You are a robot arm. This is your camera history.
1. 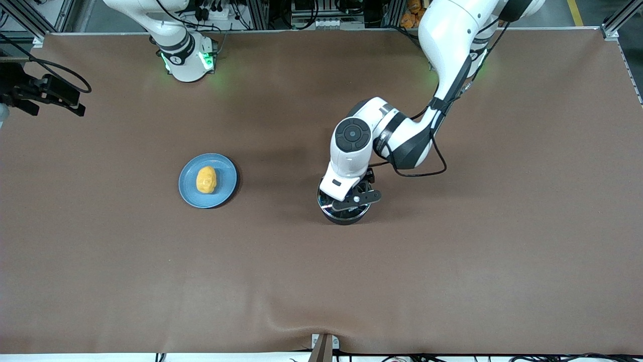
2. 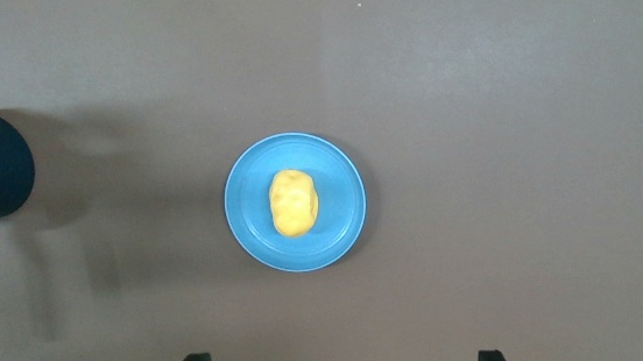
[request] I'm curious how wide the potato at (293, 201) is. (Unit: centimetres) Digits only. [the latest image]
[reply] 6.3
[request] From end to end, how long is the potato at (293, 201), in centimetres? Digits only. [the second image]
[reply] 8.9
